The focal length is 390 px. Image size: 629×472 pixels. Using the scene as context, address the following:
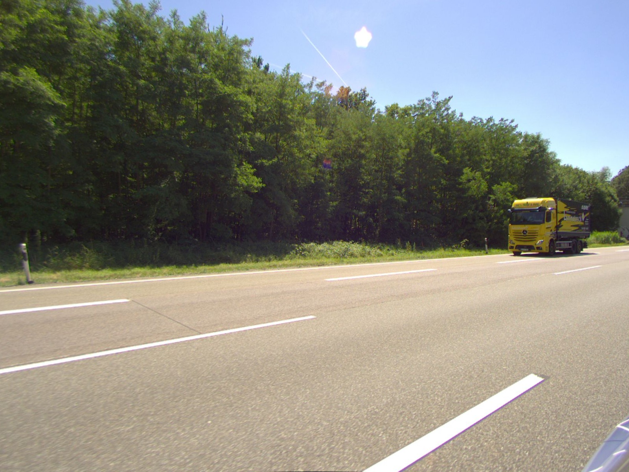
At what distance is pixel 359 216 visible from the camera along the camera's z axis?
116 feet

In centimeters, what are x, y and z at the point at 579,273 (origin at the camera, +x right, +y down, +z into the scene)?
(948, 128, 1392)

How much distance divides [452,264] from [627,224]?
70.9 metres

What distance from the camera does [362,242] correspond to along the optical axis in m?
28.5

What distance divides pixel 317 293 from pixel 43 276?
9.47 metres

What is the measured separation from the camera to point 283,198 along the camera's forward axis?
23864 millimetres

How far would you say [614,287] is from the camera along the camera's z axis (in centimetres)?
1050

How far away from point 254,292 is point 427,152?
28.9 m

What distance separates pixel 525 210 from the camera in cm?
2825

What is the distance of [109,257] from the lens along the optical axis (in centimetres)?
1567

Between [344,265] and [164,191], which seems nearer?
[344,265]

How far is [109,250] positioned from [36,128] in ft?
17.5

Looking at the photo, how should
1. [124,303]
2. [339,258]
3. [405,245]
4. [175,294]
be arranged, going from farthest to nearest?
[405,245], [339,258], [175,294], [124,303]

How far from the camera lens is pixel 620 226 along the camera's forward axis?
63.3 m

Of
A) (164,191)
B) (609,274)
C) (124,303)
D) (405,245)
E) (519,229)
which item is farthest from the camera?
(405,245)

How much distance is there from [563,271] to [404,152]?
19.0 meters

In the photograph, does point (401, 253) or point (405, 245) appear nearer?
point (401, 253)

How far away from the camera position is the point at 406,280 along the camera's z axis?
11676 millimetres

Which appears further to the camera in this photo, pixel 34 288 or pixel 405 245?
pixel 405 245

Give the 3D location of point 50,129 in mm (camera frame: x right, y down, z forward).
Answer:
(-10432, -4029, 15438)

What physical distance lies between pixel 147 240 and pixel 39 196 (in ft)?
16.1

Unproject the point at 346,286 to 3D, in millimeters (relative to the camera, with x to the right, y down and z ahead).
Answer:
(844, 1301, 10464)

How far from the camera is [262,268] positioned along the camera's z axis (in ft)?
50.8
